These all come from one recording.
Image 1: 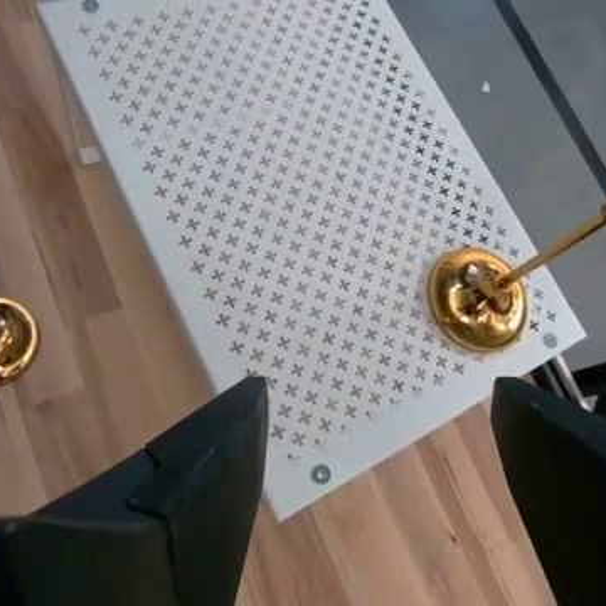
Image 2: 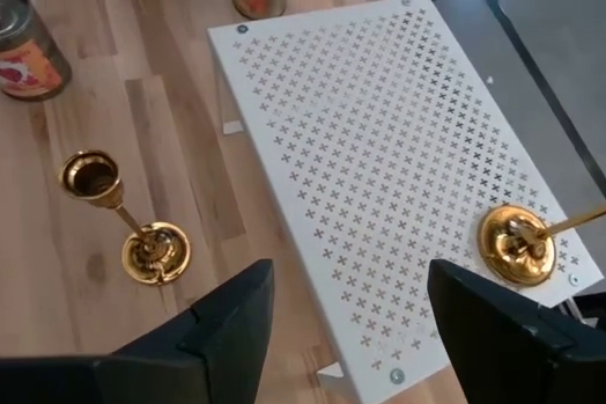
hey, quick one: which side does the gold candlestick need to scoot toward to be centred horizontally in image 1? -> left
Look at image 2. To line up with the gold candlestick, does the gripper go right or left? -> left
